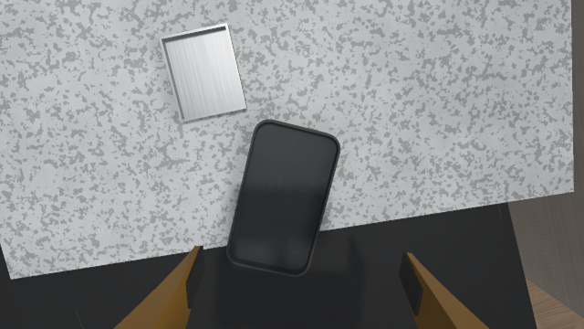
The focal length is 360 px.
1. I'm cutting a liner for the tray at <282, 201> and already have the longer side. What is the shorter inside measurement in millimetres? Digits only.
68
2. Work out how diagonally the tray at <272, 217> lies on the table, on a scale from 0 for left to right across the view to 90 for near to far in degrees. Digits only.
76
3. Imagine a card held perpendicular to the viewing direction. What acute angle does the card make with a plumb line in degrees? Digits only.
80
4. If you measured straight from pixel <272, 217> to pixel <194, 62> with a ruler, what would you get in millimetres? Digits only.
140
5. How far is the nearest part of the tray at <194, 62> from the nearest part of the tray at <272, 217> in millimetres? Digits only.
15
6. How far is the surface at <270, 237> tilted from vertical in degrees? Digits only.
90
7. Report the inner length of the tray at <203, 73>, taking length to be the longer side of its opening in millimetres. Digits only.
61
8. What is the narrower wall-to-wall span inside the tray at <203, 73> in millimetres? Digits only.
49
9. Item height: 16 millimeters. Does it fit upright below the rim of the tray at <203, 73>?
Nope
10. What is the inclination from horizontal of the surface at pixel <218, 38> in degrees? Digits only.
0
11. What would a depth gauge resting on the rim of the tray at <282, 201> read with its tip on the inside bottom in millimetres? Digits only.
10
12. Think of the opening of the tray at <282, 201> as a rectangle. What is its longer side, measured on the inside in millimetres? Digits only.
120
